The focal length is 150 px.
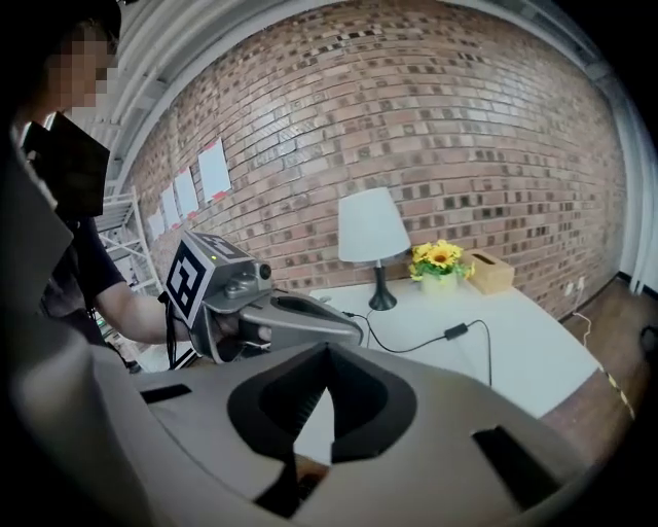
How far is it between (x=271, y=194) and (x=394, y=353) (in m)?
0.72

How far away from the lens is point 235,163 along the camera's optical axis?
24.21 inches

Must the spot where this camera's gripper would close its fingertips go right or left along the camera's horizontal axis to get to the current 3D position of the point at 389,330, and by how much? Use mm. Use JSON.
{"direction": "right", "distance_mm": 170}

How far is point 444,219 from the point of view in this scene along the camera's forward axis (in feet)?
1.70

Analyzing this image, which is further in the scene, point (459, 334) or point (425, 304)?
point (425, 304)

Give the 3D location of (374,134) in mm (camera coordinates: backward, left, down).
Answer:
(-476, -177, -478)

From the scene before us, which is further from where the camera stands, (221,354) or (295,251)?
(295,251)

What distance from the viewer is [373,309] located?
0.49m

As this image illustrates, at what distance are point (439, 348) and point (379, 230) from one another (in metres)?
0.30

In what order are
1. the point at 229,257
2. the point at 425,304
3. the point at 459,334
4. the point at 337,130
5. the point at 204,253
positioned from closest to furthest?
1. the point at 204,253
2. the point at 229,257
3. the point at 459,334
4. the point at 425,304
5. the point at 337,130

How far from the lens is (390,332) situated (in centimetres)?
36.8

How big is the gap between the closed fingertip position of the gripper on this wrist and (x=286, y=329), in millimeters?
24

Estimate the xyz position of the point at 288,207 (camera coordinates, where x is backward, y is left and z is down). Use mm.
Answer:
(-637, 170, -231)

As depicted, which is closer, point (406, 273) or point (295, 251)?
point (406, 273)

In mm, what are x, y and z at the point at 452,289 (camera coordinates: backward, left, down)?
(-430, -416, 96)

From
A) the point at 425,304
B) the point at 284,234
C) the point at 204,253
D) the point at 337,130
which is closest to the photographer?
the point at 204,253

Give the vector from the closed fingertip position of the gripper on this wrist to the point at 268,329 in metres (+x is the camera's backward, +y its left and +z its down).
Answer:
(-0.002, 0.038, -0.001)

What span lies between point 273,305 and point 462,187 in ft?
2.42

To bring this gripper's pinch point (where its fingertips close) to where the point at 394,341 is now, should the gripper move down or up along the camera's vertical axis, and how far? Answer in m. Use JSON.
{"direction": "down", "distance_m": 0.143}

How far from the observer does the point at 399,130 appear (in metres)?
0.45

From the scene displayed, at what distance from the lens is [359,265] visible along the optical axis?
2.146ft

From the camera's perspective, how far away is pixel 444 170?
460mm

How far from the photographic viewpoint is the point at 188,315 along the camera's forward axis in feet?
0.31

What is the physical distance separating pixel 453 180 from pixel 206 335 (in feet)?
2.57

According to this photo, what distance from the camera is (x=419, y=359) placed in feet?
0.86

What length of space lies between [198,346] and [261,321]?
6.7cm

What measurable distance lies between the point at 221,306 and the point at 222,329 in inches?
1.10
